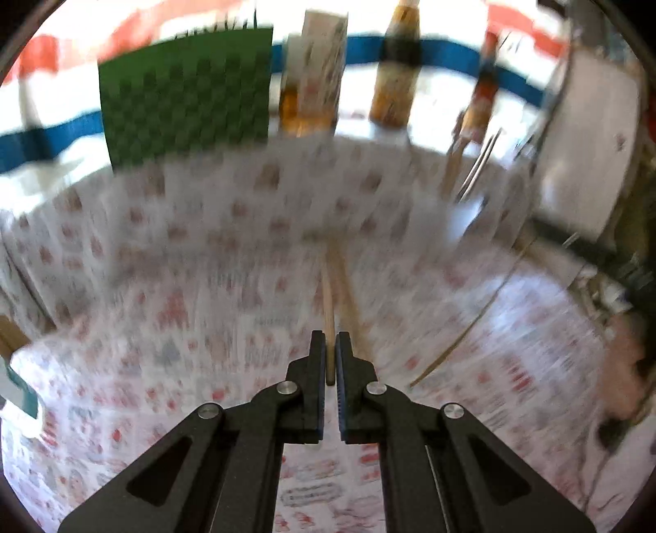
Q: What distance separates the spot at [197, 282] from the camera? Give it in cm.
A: 27.2
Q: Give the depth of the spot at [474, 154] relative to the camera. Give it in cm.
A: 32.5
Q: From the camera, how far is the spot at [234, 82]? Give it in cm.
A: 16.6
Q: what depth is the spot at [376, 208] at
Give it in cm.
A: 34.6
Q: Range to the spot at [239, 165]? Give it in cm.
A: 24.3
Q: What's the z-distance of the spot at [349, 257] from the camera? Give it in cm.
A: 32.8
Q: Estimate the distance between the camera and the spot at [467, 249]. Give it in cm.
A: 37.4
